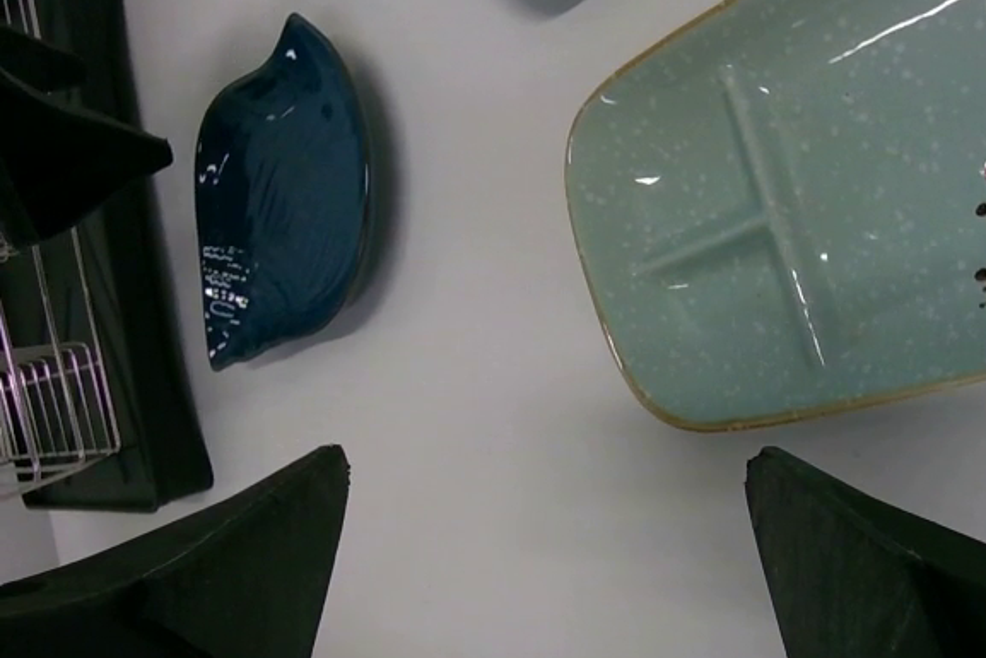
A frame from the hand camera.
1. How much farther forward along the approach axis is the blue plate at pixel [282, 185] than the fingertips (m)? Roughly is fine.
0.25
2. Left of the end effector or right of it, where's the black drip tray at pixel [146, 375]?
left
3. If the gripper were to line up with the blue plate, would it shift left or right?
left
4. Tell me whether the jaws would still fall short of the black drip tray once pushed 0.4 m along their axis. Yes or no?
no
